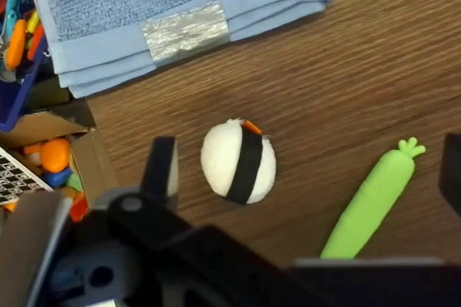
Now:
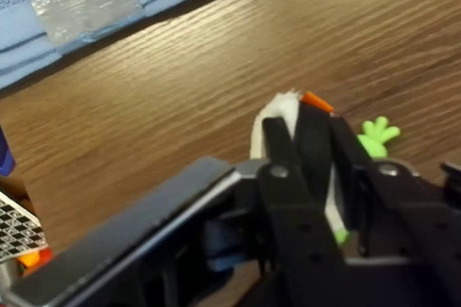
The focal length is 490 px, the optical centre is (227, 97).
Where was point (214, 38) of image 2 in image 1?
[282, 62]
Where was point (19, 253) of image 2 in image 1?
[6, 202]
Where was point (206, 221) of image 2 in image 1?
on the gripper
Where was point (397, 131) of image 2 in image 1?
[423, 148]
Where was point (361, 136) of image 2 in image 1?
[395, 151]
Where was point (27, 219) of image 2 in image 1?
[20, 171]
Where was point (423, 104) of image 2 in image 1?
[440, 127]
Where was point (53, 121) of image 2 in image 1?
[141, 119]
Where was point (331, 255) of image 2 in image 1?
on the gripper
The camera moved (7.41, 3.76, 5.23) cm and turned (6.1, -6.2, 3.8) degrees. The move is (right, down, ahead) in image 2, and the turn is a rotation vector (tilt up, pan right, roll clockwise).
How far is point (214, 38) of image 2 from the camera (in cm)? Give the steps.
In image 1: (282, 62)
Lens distortion: small
Without the rotation = (282, 62) rotated by (-6.1, 6.2, -3.8) degrees = (336, 109)
Parallax in x = 336 − 214 = 122 px
Pixels from centre = 336 − 227 = 109 px
Depth = (focal length × move right − pixels from centre × move ahead) / parallax = (490 × 7.41 − 109 × 5.23) / 122 = (3630.9 − 570.07) / 122 = 3060.83 / 122 = 25.1 cm
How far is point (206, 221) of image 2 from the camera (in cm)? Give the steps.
In image 1: it moves with the camera, so can't triangulate
Depth by eye ≈ 11.0 cm
